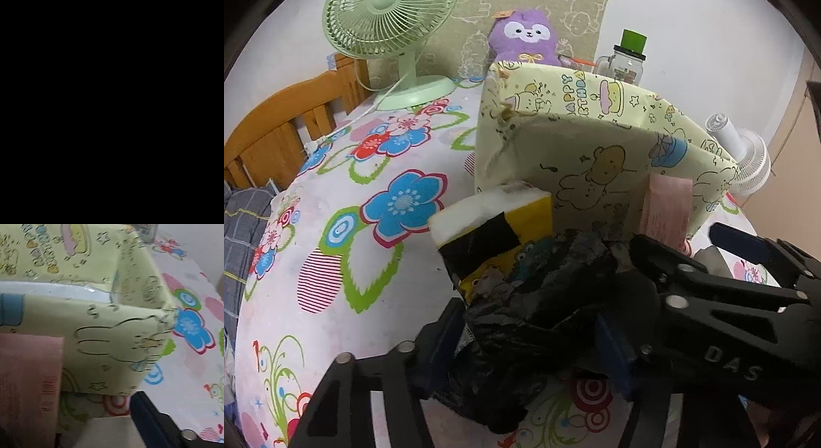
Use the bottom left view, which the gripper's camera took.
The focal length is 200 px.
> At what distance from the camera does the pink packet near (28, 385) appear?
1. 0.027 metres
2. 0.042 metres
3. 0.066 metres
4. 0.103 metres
4.
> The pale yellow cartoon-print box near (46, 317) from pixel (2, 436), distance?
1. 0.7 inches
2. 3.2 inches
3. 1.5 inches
2.
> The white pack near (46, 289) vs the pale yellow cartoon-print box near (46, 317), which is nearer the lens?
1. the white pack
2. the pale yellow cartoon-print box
2.
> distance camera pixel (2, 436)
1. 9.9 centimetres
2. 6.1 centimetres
1.
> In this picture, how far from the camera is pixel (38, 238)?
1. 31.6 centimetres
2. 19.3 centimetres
2.
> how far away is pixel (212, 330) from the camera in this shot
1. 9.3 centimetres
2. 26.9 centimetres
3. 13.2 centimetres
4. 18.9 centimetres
2.
